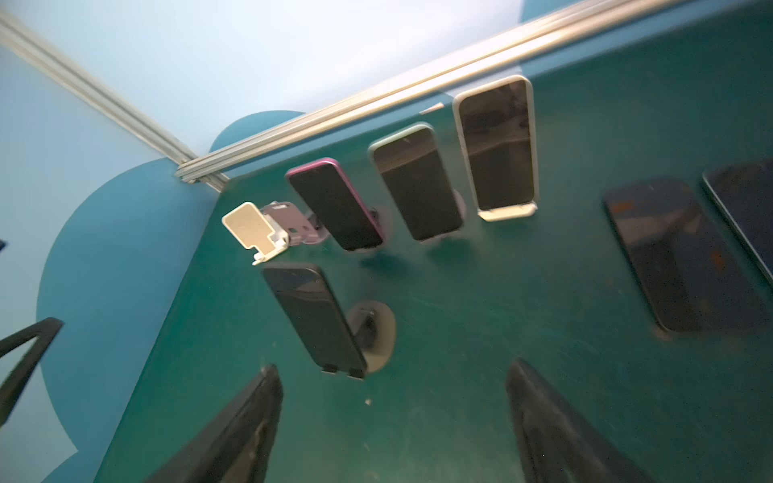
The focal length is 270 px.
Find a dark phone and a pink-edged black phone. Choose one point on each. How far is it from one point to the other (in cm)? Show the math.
Dark phone: at (406, 159), depth ≈ 28.8 cm
Pink-edged black phone: at (318, 180), depth ≈ 31.5 cm
Gap in the image plane ≈ 10.2 cm
Depth gap = 31.5 − 28.8 = 2.7 cm
Total distance = √(gap in the image plane² + depth gap²) = √(10.2² + 2.7²) = 10.6 cm
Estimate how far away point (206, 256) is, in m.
0.607
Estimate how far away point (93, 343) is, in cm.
47.3
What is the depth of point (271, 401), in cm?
9.1
